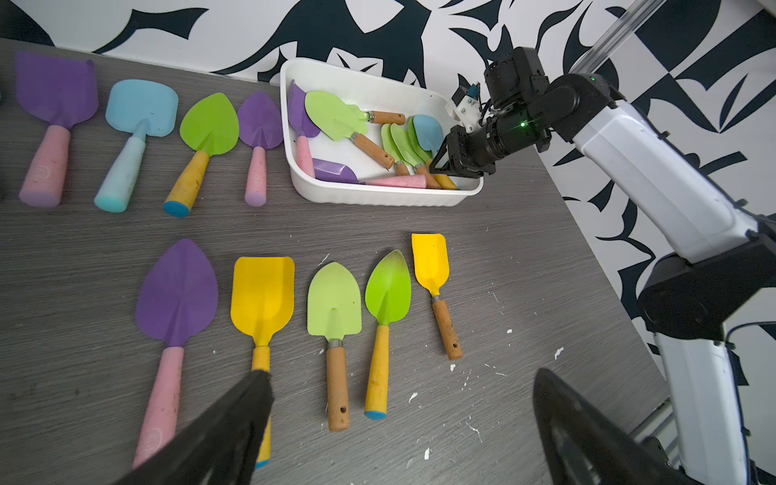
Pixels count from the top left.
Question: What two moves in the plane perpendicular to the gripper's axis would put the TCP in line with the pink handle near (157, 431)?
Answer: 206 mm left; 160 mm down

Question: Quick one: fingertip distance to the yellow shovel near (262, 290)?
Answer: 281 mm

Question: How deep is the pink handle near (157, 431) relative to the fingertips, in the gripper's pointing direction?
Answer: 74 mm

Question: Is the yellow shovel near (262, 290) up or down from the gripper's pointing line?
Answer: down

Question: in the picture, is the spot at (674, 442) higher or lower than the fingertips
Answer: lower

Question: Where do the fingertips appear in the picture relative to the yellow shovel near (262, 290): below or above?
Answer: below

